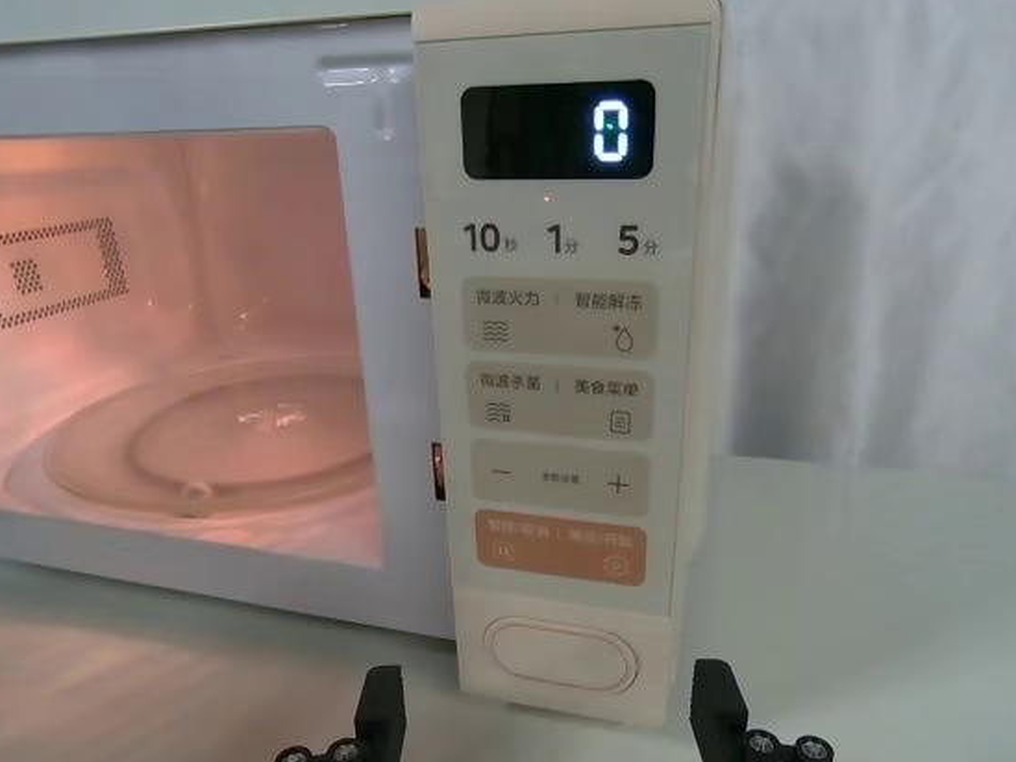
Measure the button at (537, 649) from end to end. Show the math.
Actual size ≈ 5.6 cm
Endpoints: (485, 641), (635, 666)
Apparent size = √((635 - 485)² + (666 - 641)²) = 152 px
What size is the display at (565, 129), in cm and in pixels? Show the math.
Actual size ≈ 5.2 cm
Endpoints: (463, 129), (654, 129)
Apparent size = 654 - 463 = 191 px
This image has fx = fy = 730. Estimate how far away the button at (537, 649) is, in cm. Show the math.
Depth = focal length · actual size / apparent size = 730 · 5.6 / 152 = 26.9 cm
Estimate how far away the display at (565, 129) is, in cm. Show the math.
Depth = focal length · actual size / apparent size = 730 · 5.2 / 191 = 19.9 cm
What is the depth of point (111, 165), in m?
0.494
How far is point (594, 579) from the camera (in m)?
0.248
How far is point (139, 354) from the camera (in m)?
0.532
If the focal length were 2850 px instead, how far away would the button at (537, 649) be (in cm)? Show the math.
Depth = focal length · actual size / apparent size = 2850 · 5.6 / 152 = 105.0 cm
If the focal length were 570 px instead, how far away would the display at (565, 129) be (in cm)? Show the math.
Depth = focal length · actual size / apparent size = 570 · 5.2 / 191 = 15.5 cm
